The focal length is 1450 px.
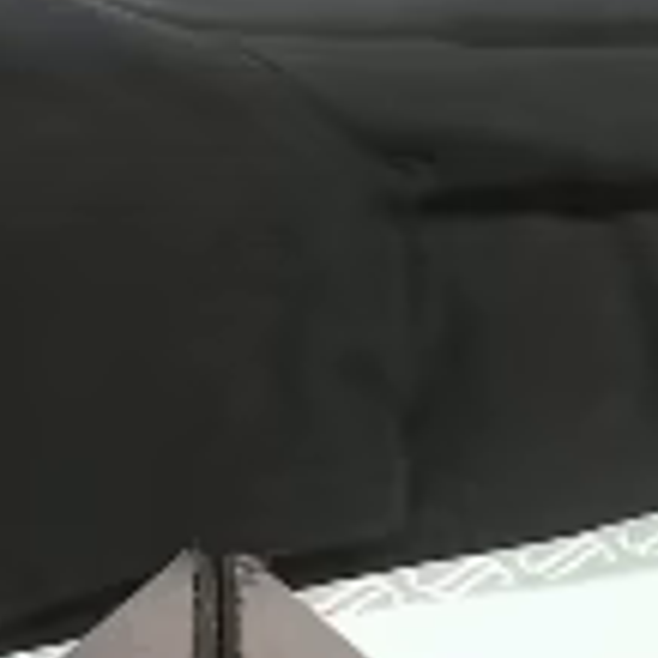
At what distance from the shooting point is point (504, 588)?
1.274 ft

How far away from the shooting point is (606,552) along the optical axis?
0.406 metres

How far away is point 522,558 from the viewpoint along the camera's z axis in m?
0.393

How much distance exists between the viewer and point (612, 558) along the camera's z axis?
0.407 m

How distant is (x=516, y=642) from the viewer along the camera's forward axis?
388mm

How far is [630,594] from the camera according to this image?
0.408 m
